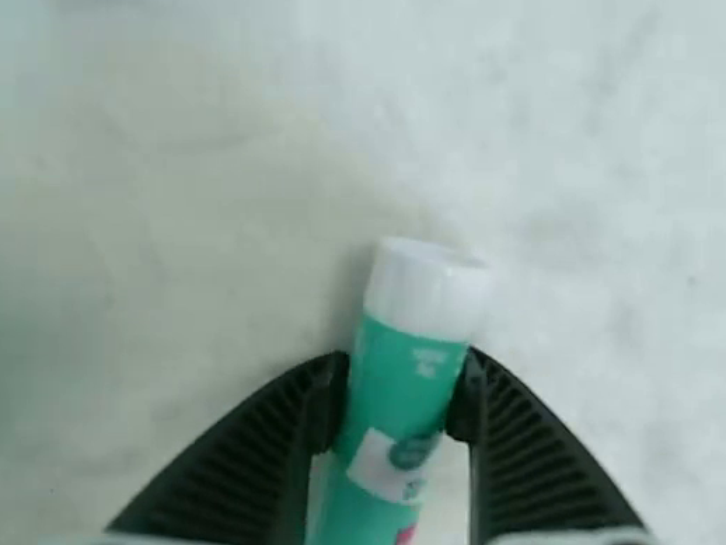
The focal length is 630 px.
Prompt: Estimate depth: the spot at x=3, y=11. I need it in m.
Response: 0.141

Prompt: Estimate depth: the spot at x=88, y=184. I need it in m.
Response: 0.147

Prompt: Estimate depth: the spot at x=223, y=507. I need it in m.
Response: 0.092

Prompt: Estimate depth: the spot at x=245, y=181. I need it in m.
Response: 0.143

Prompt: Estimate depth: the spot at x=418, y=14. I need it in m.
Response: 0.130

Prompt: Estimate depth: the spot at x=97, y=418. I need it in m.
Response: 0.158

